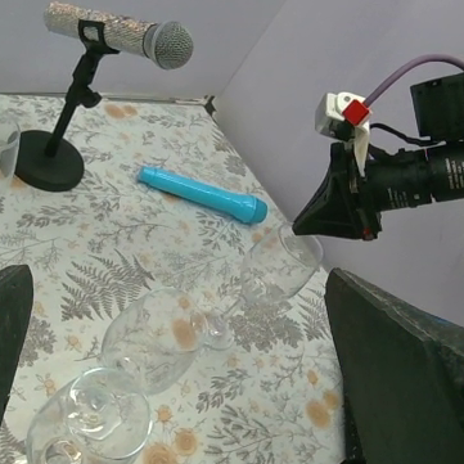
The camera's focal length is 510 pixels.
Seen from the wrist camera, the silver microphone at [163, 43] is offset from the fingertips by 0.023 m to the left.
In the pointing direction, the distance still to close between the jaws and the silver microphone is 0.403 m.
